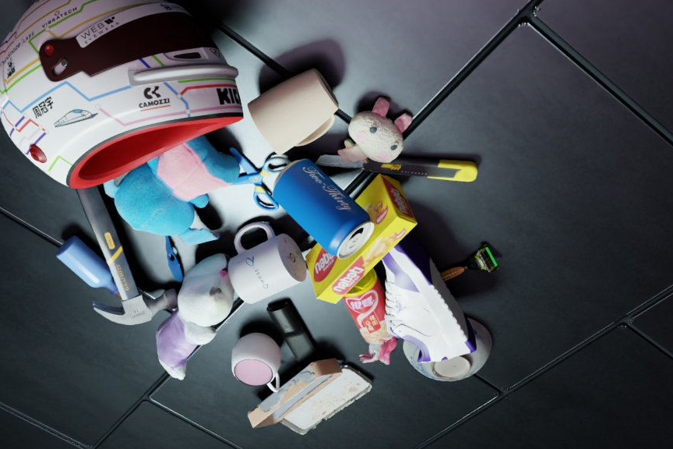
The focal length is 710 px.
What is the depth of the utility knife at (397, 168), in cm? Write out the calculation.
Edge pixels: (315, 161), (478, 172)
Actual size across the view ≈ 23.7 cm
Size in the image = sqrt((478 - 315)^2 + (172 - 161)^2) = 163 px
Depth = focal length * actual size / size in the image = 710 * 23.7 / 163 = 103.2 cm
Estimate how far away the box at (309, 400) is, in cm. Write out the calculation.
Edge pixels: (253, 428), (348, 365)
Actual size across the view ≈ 21.6 cm
Size in the image = sqrt((348 - 253)^2 + (428 - 365)^2) = 114 px
Depth = focal length * actual size / size in the image = 710 * 21.6 / 114 = 134.5 cm
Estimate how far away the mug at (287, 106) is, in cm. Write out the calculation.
Edge pixels: (259, 133), (332, 91)
Actual size across the view ≈ 11.4 cm
Size in the image = sqrt((332 - 259)^2 + (133 - 91)^2) = 84 px
Depth = focal length * actual size / size in the image = 710 * 11.4 / 84 = 96.4 cm
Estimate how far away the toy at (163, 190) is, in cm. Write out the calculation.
Edge pixels: (125, 222), (239, 163)
Actual size across the view ≈ 19.3 cm
Size in the image = sqrt((239 - 125)^2 + (222 - 163)^2) = 128 px
Depth = focal length * actual size / size in the image = 710 * 19.3 / 128 = 107.1 cm
